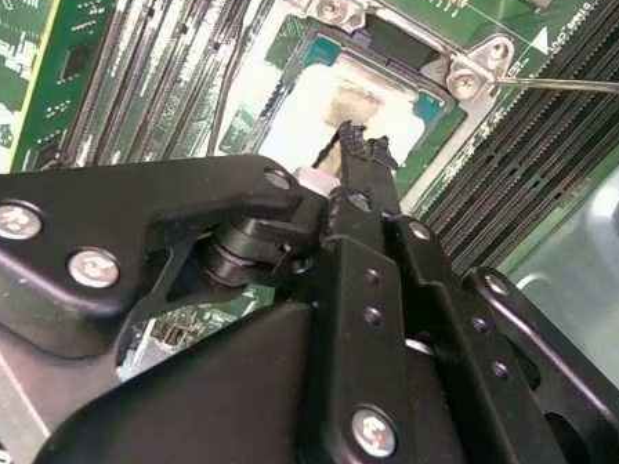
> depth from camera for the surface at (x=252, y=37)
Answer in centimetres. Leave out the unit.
16.0
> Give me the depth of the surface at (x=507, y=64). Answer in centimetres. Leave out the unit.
16.2
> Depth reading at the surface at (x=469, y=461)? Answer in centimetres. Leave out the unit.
7.6
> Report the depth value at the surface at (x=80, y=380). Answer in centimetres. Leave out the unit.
6.7
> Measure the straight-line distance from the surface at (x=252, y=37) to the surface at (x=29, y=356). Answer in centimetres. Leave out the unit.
11.9
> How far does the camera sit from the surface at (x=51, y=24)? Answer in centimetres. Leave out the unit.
12.6
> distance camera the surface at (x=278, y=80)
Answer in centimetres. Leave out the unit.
16.6
